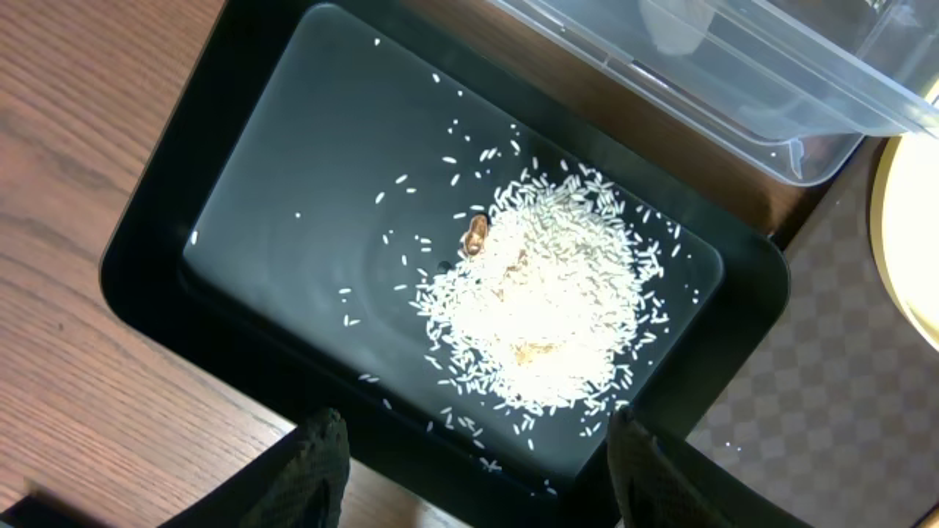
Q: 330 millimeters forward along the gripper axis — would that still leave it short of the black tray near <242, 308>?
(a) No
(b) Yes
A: a
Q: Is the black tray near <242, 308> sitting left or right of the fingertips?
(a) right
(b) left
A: b
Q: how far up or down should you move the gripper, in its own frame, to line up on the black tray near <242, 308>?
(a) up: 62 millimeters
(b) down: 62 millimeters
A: b
